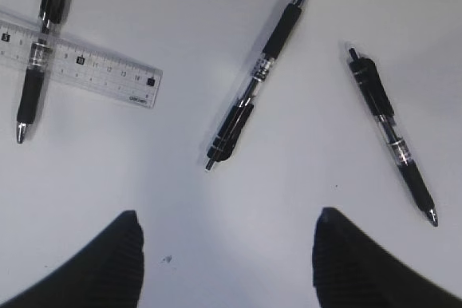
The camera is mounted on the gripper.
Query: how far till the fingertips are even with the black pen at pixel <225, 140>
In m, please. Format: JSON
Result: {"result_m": 0.158}
